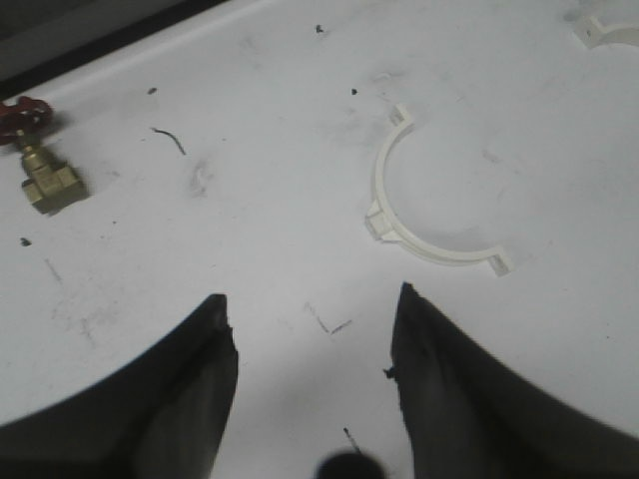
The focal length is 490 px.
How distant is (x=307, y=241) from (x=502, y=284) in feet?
0.482

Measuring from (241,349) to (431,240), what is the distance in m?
0.159

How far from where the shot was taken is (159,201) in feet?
1.206

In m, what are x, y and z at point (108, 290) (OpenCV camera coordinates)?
(-0.148, 0.051, 0.345)

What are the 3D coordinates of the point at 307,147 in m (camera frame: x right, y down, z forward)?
(-0.011, -0.056, 0.388)

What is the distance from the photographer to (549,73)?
1.379ft

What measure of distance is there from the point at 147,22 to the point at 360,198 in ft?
0.755

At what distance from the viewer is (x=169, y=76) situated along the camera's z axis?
1.312ft

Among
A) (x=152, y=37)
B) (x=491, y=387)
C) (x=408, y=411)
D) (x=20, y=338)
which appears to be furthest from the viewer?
(x=152, y=37)

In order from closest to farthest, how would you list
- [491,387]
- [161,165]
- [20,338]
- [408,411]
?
[491,387]
[408,411]
[20,338]
[161,165]

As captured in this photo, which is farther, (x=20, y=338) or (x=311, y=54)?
(x=311, y=54)

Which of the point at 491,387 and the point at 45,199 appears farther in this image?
the point at 45,199

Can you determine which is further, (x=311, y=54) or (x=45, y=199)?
(x=311, y=54)

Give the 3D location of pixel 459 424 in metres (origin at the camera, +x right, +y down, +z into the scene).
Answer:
(0.023, 0.034, 0.082)

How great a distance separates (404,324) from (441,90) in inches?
13.17

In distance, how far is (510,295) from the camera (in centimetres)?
35.8

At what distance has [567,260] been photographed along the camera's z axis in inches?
14.51

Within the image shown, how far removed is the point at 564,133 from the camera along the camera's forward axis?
0.403 metres

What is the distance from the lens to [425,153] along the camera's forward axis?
1.282ft

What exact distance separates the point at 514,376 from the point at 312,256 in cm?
28.0

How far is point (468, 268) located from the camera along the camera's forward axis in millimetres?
363

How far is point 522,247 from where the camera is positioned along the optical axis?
0.370 meters

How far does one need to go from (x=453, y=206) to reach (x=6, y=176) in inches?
13.24
